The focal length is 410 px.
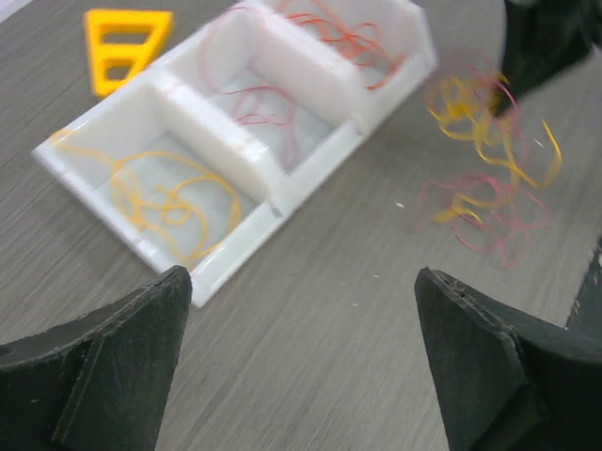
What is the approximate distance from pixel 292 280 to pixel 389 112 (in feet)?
0.659

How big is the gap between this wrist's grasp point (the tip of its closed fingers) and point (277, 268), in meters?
0.238

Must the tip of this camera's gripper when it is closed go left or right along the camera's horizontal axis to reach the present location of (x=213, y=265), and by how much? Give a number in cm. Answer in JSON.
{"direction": "left", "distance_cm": 7.5}

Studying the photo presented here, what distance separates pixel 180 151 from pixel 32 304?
196 mm

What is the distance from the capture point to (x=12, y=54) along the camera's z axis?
480 mm

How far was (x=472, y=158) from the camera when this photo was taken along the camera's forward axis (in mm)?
439

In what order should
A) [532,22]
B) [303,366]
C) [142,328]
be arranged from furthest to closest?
1. [303,366]
2. [532,22]
3. [142,328]

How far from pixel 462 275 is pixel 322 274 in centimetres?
13.6

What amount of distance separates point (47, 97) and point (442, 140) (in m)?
0.440

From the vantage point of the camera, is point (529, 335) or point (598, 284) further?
point (598, 284)

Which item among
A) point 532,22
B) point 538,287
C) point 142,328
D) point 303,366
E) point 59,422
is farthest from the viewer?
point 538,287

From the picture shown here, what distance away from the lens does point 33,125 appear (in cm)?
44.2

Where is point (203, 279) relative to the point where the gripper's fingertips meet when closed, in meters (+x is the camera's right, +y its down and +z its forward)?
(-0.082, 0.026, 0.188)

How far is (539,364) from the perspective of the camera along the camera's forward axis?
0.070 meters

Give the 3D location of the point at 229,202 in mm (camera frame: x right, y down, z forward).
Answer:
(-70, -23, 406)

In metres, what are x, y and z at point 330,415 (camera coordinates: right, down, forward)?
(0.025, 0.159, 0.337)

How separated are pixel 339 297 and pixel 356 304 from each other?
0.058 ft

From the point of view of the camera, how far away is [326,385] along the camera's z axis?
0.346m

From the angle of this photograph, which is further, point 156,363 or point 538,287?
point 538,287

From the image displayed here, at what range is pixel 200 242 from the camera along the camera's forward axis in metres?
0.389

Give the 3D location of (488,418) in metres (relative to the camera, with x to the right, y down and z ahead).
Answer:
(0.043, 0.044, 0.090)

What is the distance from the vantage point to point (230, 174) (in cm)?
39.2

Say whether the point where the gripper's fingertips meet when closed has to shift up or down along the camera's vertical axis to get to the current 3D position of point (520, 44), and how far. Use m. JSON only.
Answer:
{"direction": "up", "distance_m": 0.148}

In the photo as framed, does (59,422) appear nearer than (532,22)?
Yes

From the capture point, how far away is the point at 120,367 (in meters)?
0.093

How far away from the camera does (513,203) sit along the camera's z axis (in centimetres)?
41.9

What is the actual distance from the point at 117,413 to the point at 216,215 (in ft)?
1.038
